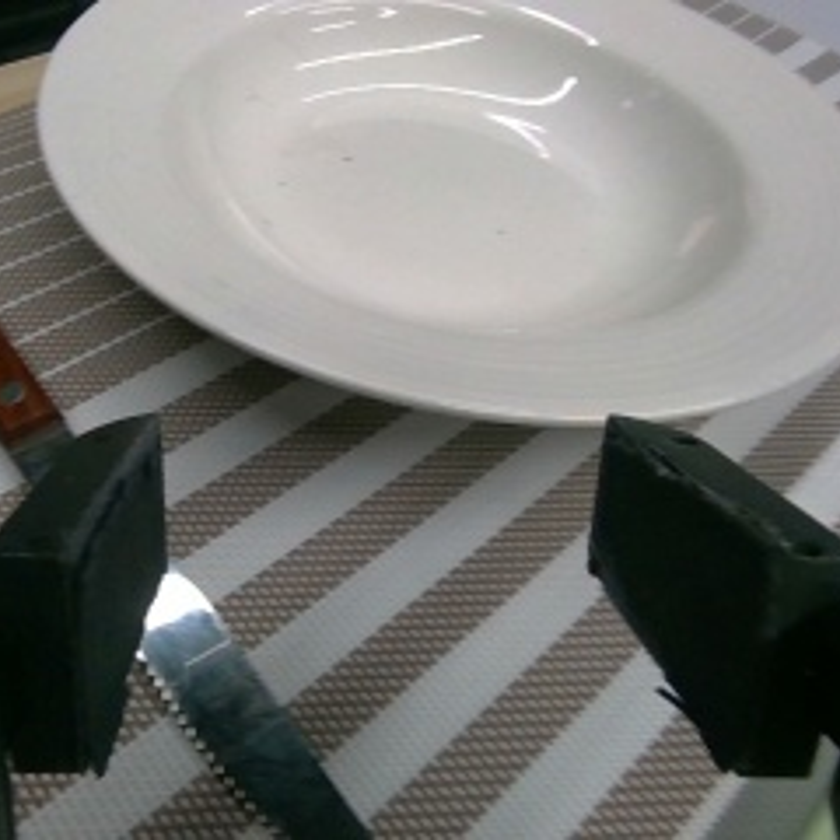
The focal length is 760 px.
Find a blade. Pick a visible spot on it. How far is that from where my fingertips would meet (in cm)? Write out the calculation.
Where the fingertips would meet: at (380, 470), depth ≈ 11.4 cm
Blade: at (250, 726), depth ≈ 12.7 cm
Forward = object depth - fingertip depth = 12.7 - 11.4 = 1.3 cm
Right of the fingertips ≈ -2.1 cm
Down from the fingertips ≈ 4.4 cm
Total distance = sqrt(forward^2 + right^2 + down^2) = sqrt(1.3^2 + (-2.1)^2 + 4.4^2) = 5.0 cm
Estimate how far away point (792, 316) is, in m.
0.156
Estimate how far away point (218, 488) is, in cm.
15.7
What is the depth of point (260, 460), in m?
0.162
